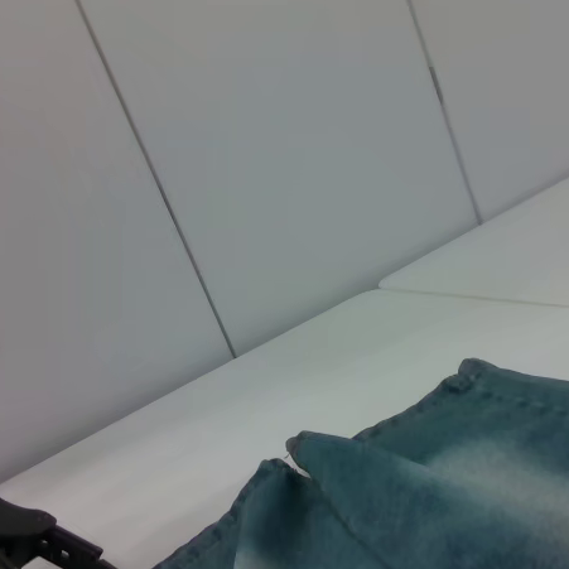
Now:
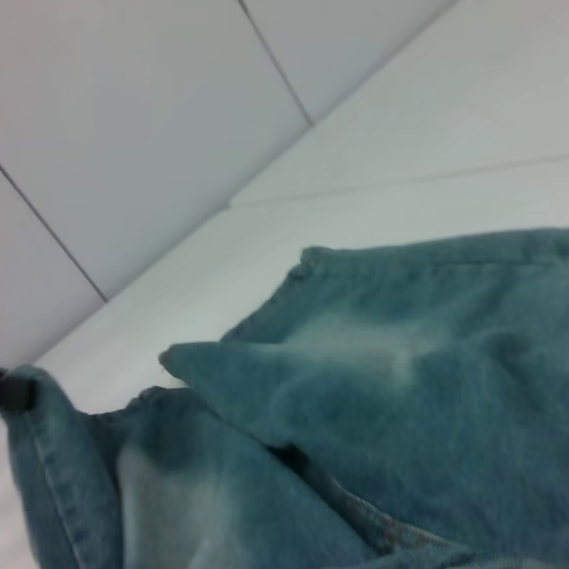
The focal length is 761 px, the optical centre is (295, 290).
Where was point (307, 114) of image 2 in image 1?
[478, 210]
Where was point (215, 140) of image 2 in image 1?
[377, 218]
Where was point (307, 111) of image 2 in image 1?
[478, 207]
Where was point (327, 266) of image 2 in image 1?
[490, 385]
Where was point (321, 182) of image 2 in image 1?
[485, 285]
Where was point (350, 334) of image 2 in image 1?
[515, 476]
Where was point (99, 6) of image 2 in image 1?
[296, 69]
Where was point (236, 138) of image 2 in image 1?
[399, 220]
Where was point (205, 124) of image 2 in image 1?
[371, 200]
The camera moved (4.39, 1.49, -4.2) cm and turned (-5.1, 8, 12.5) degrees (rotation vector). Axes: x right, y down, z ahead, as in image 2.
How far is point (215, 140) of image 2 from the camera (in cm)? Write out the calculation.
Same point in image 1: (377, 218)
Lens distortion: small
Corrected for the turn = (377, 218) rotated by (5.1, -8, -12.5) degrees = (246, 145)
Disparity in x = 246 - 215 = 31 px
Pixels from centre = 246 - 295 = -49 px
Depth = (focal length * move right - pixels from centre * move ahead) / disparity = (761 * 4.39 - (-49) * (-4.2)) / 31 = (3340.79 - 205.8) / 31 = 3134.99 / 31 = 101.1 cm
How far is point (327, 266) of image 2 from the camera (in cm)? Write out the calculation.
Same point in image 1: (490, 385)
Lens distortion: small
Corrected for the turn = (490, 385) rotated by (5.1, -8, -12.5) degrees = (388, 284)
Disparity in x = 388 - 327 = 61 px
Pixels from centre = 388 - 295 = 93 px
Depth = (focal length * move right - pixels from centre * move ahead) / disparity = (761 * 4.39 - 93 * (-4.2)) / 61 = (3340.79 - (-390.6)) / 61 = 3731.39 / 61 = 61.2 cm
